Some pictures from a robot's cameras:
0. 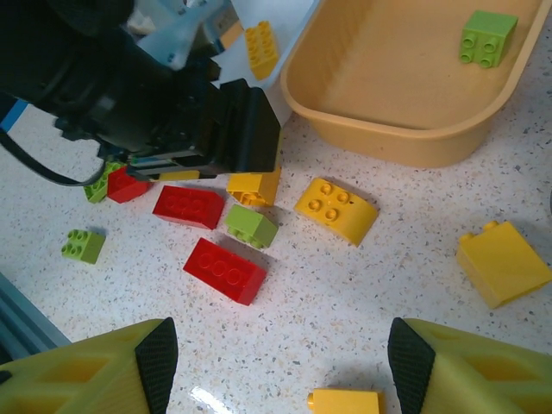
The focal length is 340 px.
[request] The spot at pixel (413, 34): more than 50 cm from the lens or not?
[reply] No.
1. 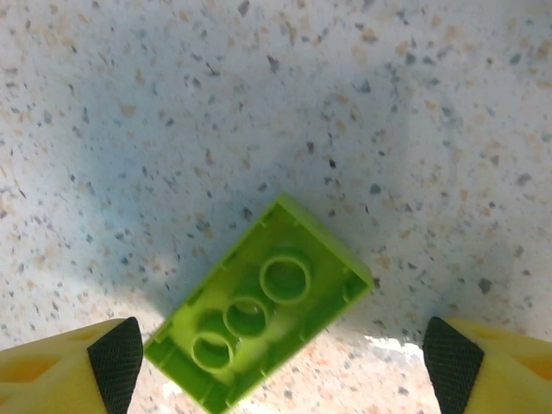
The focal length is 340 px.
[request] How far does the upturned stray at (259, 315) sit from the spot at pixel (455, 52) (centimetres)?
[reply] 8.3
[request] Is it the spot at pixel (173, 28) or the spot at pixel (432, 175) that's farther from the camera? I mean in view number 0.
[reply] spot at pixel (432, 175)
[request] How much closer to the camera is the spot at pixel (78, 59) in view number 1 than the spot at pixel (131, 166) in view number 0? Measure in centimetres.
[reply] 14.2
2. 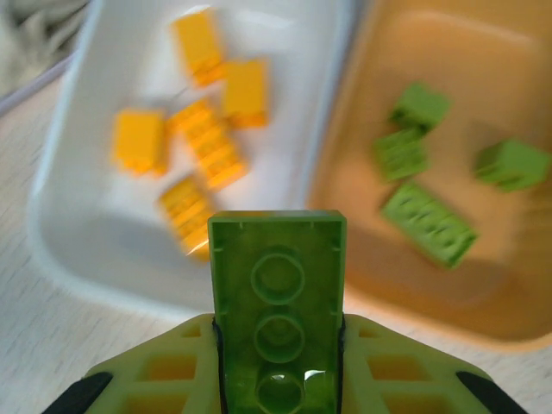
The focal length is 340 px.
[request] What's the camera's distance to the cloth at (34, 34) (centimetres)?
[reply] 24.7
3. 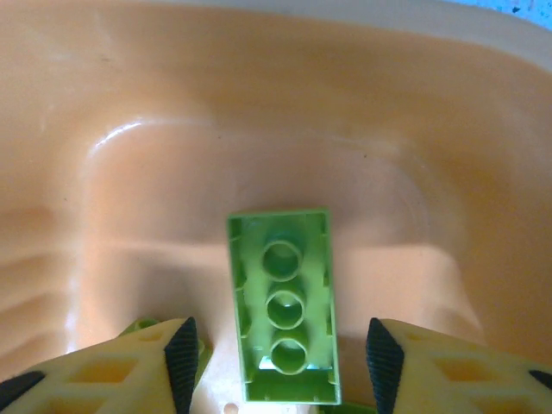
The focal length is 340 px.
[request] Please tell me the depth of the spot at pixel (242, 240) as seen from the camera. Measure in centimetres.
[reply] 10.8
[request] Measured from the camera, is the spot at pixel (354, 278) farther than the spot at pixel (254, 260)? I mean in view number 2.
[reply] Yes.
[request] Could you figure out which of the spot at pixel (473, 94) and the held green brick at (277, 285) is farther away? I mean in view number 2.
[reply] spot at pixel (473, 94)
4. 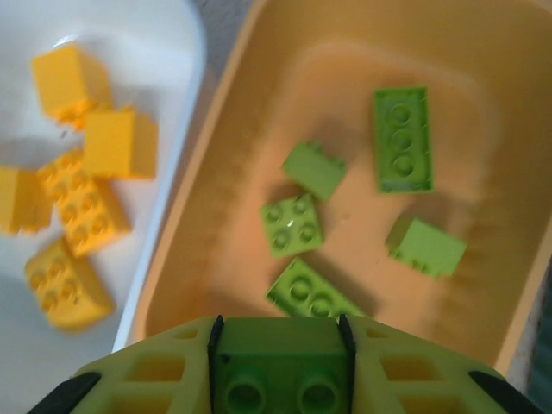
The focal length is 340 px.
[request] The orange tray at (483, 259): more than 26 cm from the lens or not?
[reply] No.
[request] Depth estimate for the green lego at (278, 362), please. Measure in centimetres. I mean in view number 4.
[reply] 6.7
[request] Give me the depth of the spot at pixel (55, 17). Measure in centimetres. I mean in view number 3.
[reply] 6.5
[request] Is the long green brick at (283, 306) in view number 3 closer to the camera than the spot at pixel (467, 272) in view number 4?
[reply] Yes.
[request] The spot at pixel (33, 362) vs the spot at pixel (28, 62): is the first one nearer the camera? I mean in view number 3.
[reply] No.
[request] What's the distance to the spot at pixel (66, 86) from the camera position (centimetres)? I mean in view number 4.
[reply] 20.6
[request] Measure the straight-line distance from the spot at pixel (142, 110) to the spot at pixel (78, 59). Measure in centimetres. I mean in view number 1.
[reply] 2.4
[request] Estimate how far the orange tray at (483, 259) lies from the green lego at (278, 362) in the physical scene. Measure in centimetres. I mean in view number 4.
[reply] 16.5
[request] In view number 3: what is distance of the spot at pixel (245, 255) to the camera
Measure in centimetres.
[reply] 10.8
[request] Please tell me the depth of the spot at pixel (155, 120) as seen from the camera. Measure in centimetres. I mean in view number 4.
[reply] 23.0
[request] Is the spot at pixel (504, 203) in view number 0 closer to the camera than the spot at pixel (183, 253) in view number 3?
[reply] No.
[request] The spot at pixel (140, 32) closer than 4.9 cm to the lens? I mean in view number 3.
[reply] No.
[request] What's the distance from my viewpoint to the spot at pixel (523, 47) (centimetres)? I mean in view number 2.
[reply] 25.6
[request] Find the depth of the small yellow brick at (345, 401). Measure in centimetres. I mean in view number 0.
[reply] 19.5
